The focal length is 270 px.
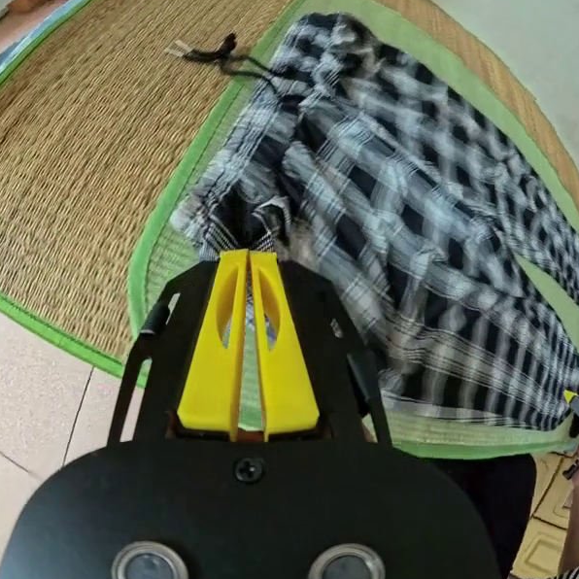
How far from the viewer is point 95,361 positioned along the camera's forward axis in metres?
0.172

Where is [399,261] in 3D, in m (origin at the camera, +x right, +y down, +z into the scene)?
(0.113, -0.026, 0.269)

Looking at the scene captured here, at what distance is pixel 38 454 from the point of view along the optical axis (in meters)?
0.547

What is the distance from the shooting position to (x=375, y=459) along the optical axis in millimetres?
54

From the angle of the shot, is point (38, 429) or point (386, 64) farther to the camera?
point (38, 429)

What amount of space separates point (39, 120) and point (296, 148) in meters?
0.259

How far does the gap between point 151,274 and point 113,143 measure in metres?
0.127

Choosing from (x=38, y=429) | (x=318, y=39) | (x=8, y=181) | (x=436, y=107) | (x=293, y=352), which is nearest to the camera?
(x=293, y=352)

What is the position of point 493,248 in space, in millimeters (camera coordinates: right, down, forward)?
(294, -50, 331)

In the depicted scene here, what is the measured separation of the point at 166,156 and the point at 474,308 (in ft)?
1.234

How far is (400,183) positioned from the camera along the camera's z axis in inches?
11.07

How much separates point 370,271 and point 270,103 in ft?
0.622

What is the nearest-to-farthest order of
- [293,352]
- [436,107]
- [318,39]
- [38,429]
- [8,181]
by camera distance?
[293,352] < [8,181] < [318,39] < [436,107] < [38,429]

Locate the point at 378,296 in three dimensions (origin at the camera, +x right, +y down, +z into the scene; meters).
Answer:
(0.084, 0.008, 0.254)

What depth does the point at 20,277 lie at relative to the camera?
0.496ft

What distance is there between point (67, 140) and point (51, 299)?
146 mm

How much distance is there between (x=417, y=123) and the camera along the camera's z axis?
306mm

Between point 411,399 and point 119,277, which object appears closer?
point 119,277

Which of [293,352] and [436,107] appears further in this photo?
[436,107]

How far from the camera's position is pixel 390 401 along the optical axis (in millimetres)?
257

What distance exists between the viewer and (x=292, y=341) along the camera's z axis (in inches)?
3.29

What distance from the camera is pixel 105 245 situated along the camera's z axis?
181 millimetres

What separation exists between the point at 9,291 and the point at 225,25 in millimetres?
379
